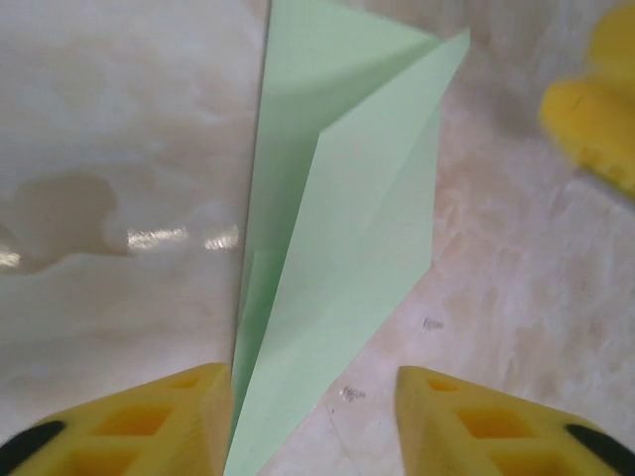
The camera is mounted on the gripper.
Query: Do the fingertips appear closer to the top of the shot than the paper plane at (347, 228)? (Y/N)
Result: N
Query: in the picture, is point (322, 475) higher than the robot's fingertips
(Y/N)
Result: N
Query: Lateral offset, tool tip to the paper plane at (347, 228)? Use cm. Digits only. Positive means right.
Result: +1.4
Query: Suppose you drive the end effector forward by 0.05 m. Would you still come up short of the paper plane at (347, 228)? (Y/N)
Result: Y
